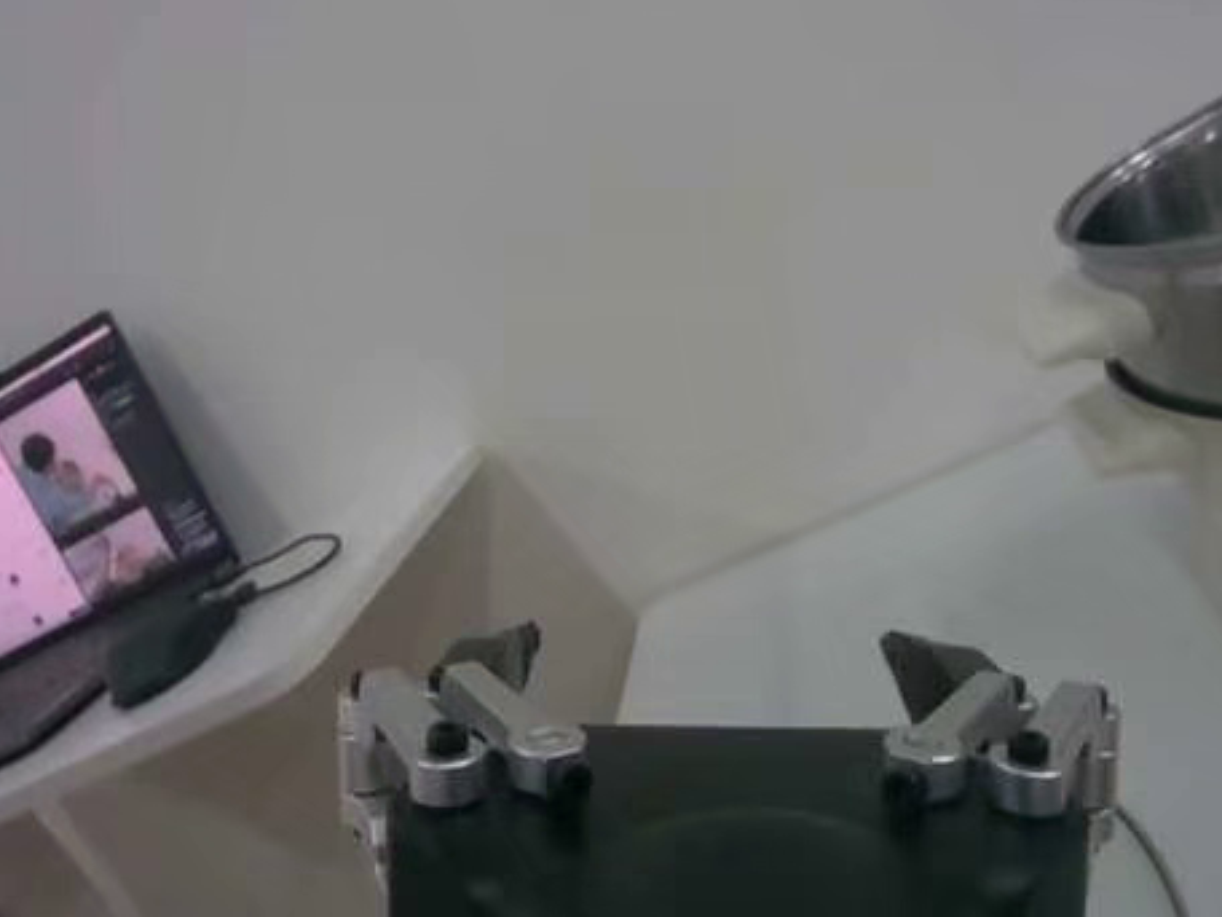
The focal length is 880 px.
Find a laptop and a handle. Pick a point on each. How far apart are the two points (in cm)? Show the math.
Laptop: at (36, 508), depth ≈ 81.4 cm
Handle: at (1083, 323), depth ≈ 37.1 cm
Difference across the image ≈ 78.0 cm
Depth difference = 81.4 - 37.1 = 44.3 cm
Distance = √(difference across the image² + depth difference²) = √(78.0² + 44.3²) = 89.7 cm
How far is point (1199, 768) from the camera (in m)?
0.392
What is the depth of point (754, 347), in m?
0.737
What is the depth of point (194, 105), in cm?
72.2
